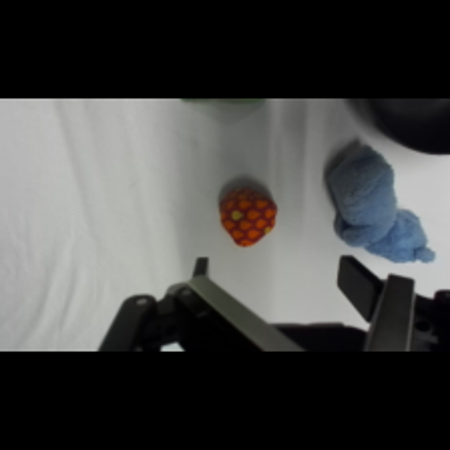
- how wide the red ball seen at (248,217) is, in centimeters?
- Probably around 7 cm.
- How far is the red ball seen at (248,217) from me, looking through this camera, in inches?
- About 11 in from the camera.
